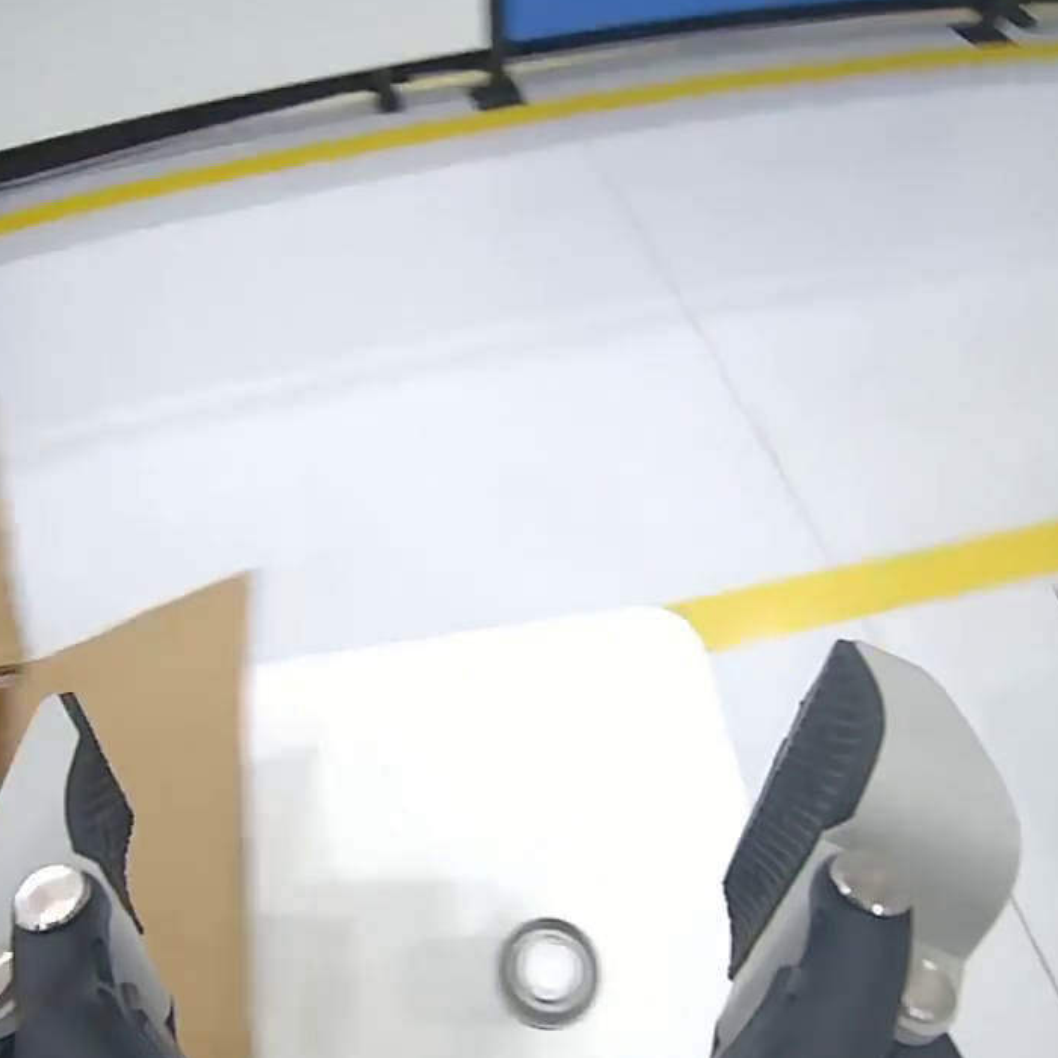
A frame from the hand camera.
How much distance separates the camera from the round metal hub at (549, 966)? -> 38.9 cm.
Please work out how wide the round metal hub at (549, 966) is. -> 5.1 cm.
